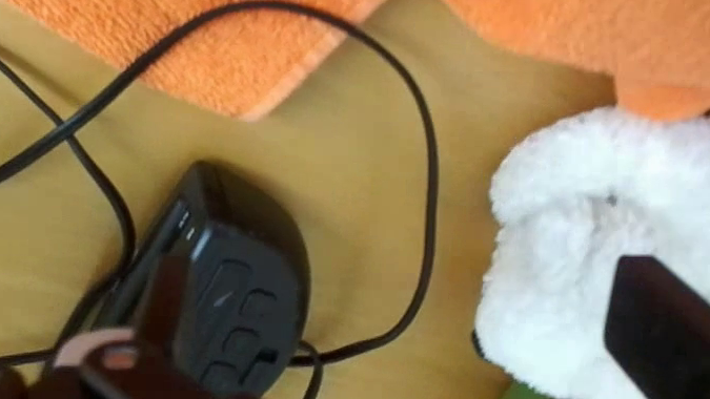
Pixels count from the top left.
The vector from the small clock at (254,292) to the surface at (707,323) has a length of 0.15 m.
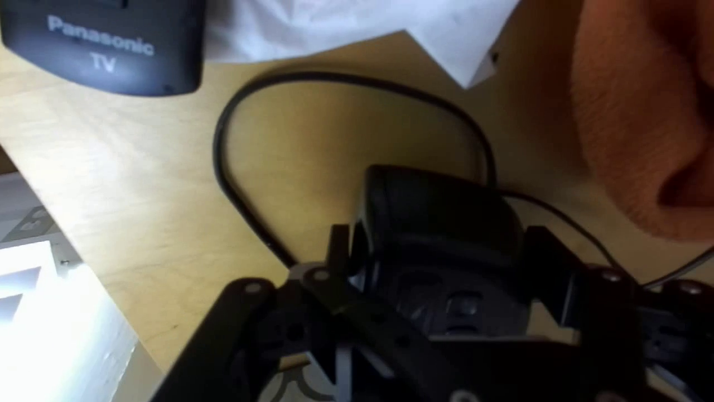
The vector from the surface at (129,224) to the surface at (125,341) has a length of 0.31 m.
